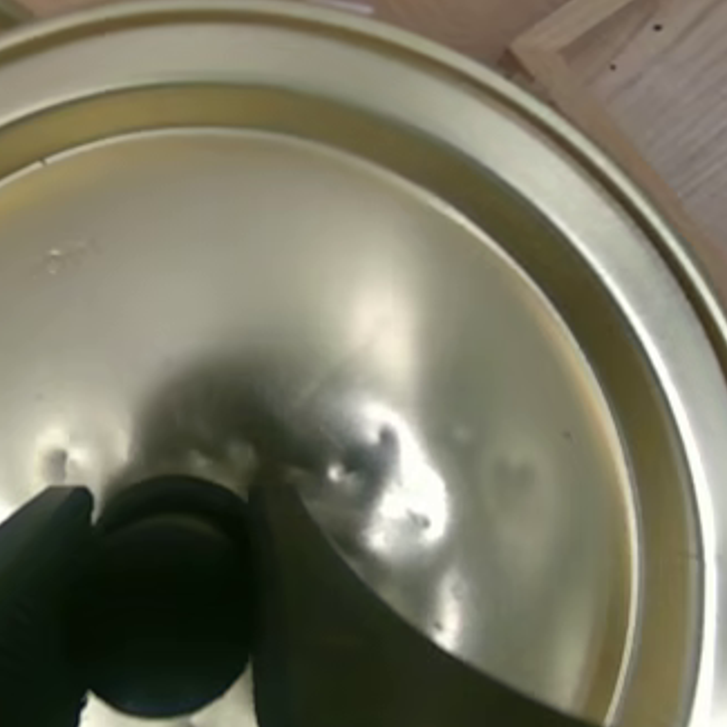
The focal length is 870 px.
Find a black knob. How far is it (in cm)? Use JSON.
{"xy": [164, 616], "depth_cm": 10.9}
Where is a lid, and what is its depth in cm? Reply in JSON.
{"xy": [428, 370], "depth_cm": 13.8}
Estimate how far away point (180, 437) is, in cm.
14.0
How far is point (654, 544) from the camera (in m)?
0.133
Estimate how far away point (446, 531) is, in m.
0.137
